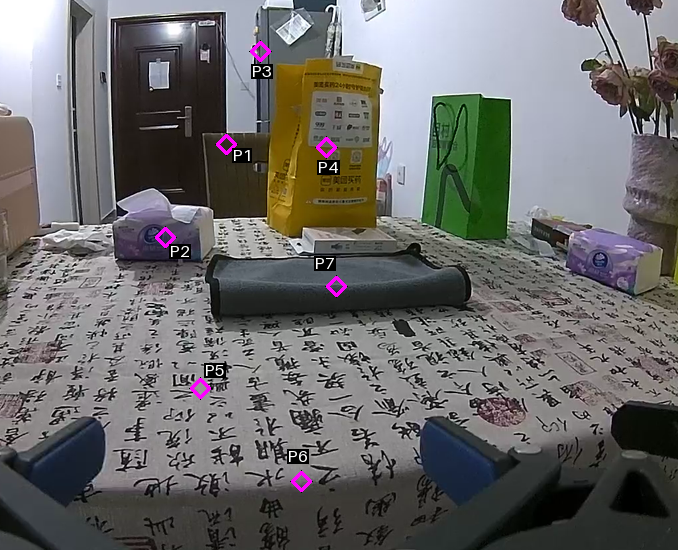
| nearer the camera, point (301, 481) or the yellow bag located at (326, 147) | point (301, 481) |
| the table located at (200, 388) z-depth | 36 centimetres |
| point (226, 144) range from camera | 149 centimetres |
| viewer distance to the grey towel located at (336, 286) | 52 centimetres |
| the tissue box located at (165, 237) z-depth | 66 centimetres |
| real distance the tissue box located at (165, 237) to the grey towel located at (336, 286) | 29 centimetres |
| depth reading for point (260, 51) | 317 centimetres |
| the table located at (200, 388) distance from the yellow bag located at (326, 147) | 54 centimetres |
